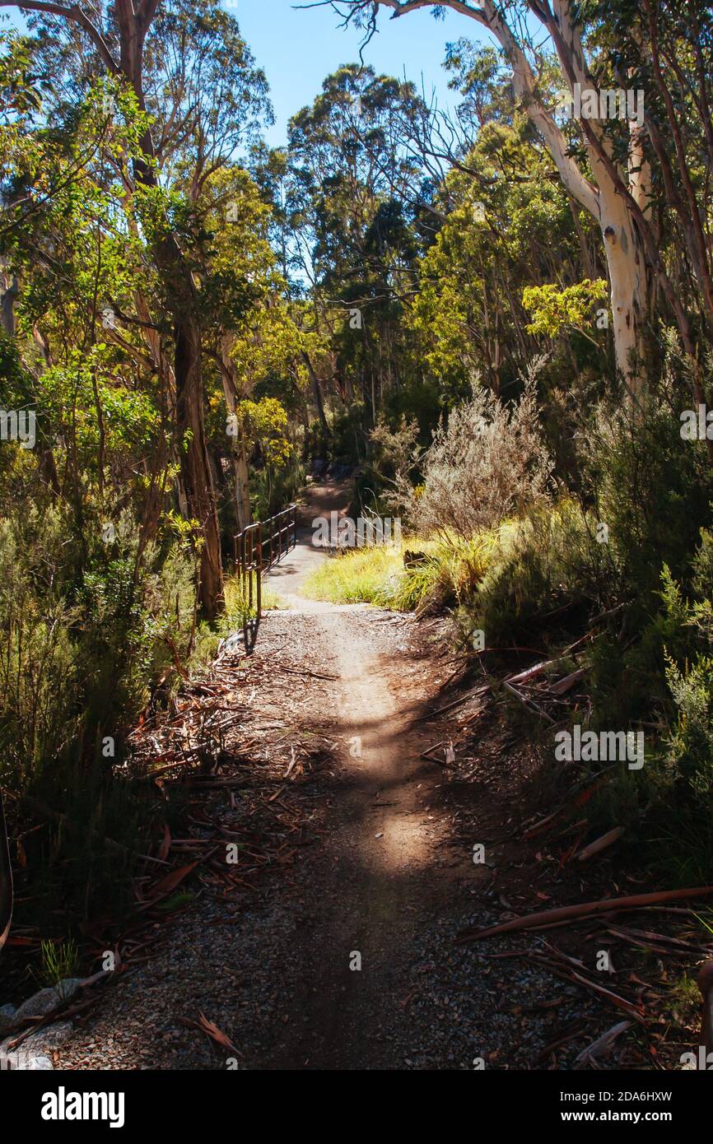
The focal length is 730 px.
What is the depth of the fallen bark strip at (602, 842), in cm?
332.2
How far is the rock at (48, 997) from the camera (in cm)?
289.8
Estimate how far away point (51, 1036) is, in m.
2.68
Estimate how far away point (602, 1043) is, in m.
2.37
